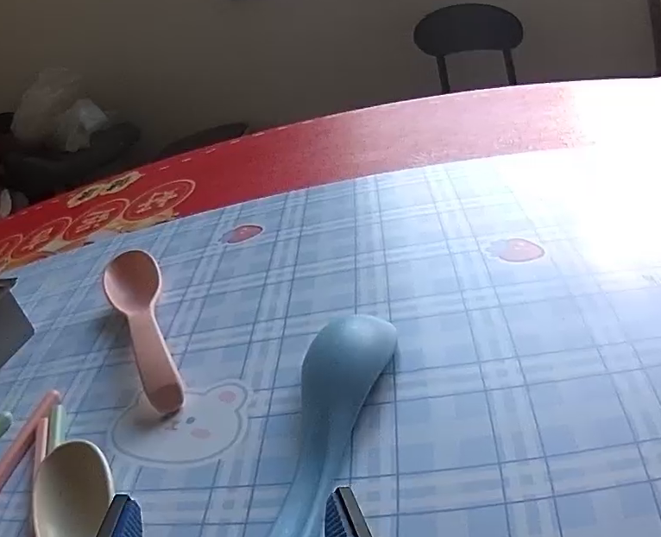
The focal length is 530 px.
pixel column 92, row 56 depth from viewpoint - 120 centimetres
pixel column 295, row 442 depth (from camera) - 19 centimetres
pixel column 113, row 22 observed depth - 116 centimetres
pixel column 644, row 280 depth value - 23 centimetres
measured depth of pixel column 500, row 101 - 50 centimetres
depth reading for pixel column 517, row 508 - 15 centimetres
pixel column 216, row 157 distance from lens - 55 centimetres
